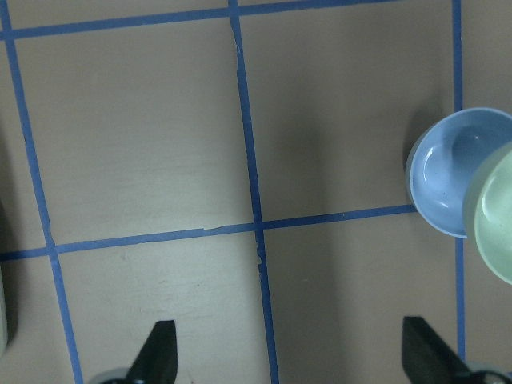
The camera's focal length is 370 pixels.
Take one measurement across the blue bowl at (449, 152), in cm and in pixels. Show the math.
Physical size ≈ 12.4 cm
Opposite edges: (426, 219), (479, 108)
Apparent size = √((479 − 426)² + (219 − 108)²) = 123 px
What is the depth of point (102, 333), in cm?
44.2
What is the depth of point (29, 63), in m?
0.392
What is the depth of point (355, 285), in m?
0.447
